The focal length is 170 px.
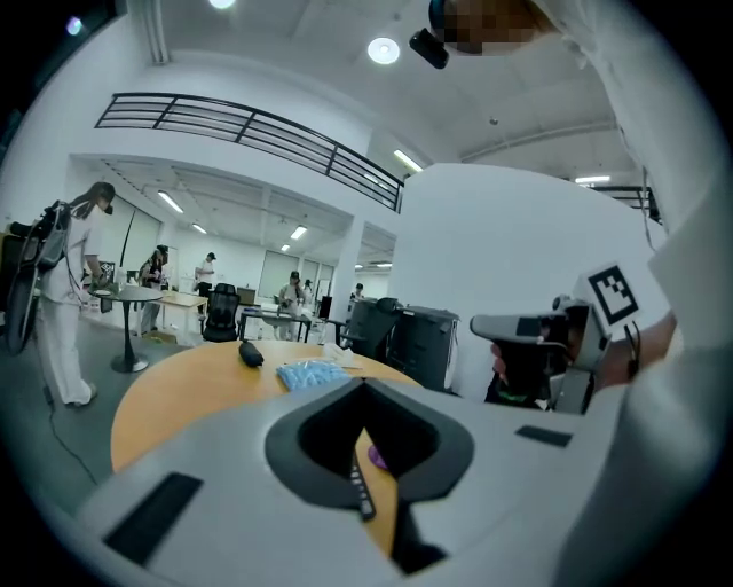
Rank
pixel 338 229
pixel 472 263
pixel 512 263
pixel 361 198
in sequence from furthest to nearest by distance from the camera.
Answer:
1. pixel 338 229
2. pixel 361 198
3. pixel 472 263
4. pixel 512 263

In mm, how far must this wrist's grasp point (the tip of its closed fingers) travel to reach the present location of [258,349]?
819

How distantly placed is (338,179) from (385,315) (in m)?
2.45

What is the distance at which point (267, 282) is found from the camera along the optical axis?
196.09 inches

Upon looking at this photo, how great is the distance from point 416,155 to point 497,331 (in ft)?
16.55

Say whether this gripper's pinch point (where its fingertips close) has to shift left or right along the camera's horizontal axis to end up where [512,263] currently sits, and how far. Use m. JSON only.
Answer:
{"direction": "right", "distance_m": 1.609}

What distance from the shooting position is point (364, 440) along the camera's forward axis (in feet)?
1.13

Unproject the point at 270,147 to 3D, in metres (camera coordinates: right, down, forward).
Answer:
(-1.421, -2.233, 1.997)

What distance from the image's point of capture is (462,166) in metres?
2.12

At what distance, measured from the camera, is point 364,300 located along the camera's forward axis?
7.369ft

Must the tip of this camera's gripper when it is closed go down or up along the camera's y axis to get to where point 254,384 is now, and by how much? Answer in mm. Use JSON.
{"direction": "down", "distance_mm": 240}

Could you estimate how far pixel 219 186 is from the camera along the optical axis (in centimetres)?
228.2

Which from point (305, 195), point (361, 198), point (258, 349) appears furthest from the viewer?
point (361, 198)

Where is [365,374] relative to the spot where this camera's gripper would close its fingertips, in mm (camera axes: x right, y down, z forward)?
(3, 308, 606)

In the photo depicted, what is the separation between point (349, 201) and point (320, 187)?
20.46 inches

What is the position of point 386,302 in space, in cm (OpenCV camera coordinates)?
(24.6, 10.5, 181.4)

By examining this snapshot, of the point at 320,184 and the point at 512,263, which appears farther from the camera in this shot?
the point at 320,184

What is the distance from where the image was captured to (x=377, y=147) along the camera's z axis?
3.77 metres

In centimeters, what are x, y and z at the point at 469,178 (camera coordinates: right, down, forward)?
(154.7, -167.1, 202.3)

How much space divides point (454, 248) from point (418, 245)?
65.0cm

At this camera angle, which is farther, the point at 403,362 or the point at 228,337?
the point at 228,337

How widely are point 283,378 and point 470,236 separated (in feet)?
7.96

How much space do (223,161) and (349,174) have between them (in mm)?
2045

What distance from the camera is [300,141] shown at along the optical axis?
2.21m

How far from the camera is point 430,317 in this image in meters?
1.47

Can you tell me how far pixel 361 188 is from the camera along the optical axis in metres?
2.98
